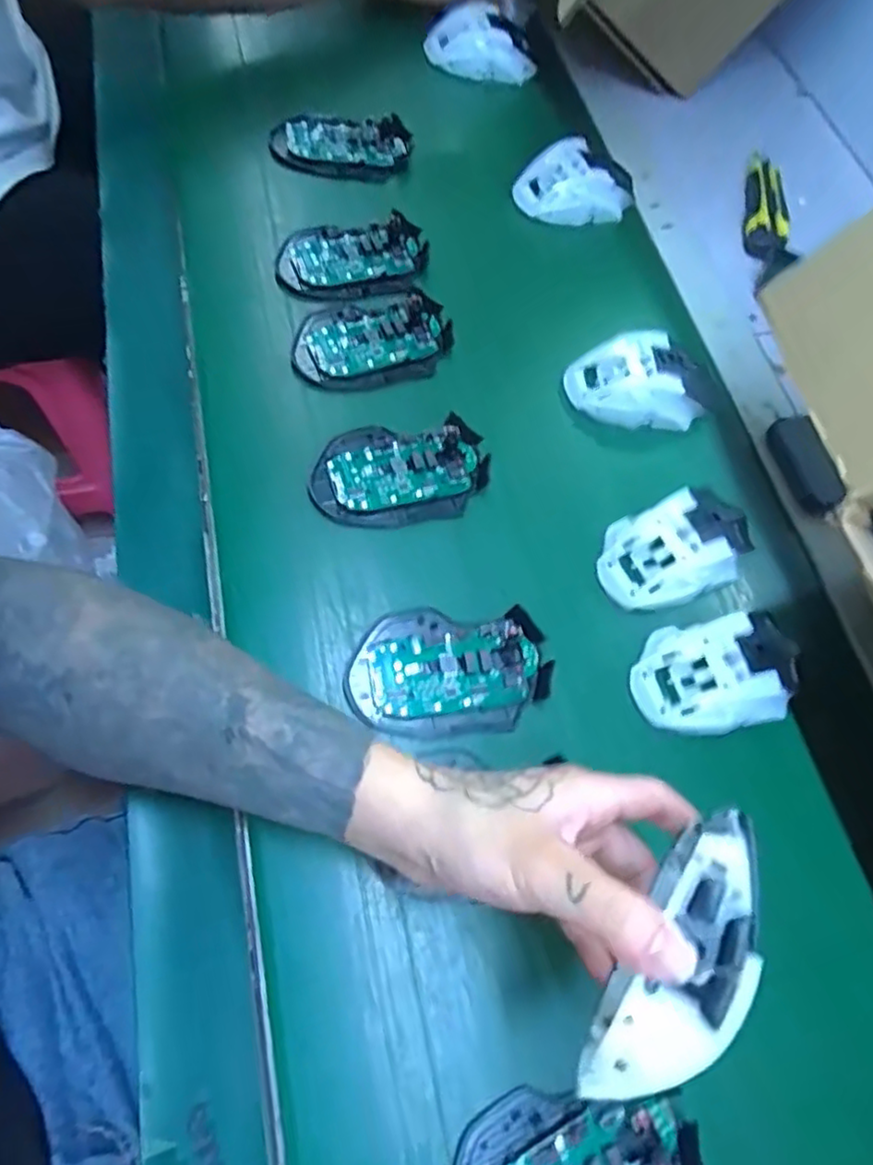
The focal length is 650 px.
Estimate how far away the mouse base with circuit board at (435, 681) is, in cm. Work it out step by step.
Opposite edges: (344, 675), (552, 668)
Physical span ~ 12.2 cm
Apparent span = sqrt((552 - 344)**2 + (675 - 668)**2) = 208 px
Distance = focal length * physical span / apparent span = 650 * 12.2 / 208 = 38.1 cm
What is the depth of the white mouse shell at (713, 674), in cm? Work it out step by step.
Opposite edges: (629, 673), (797, 674)
Physical span ~ 10.0 cm
Apparent span = sqrt((797 - 629)**2 + (674 - 673)**2) = 168 px
Distance = focal length * physical span / apparent span = 650 * 10.0 / 168 = 38.7 cm
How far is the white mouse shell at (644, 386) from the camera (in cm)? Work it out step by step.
Opposite edges: (561, 385), (707, 385)
Physical span ~ 10.9 cm
Apparent span = 707 - 561 = 146 px
Distance = focal length * physical span / apparent span = 650 * 10.9 / 146 = 48.5 cm
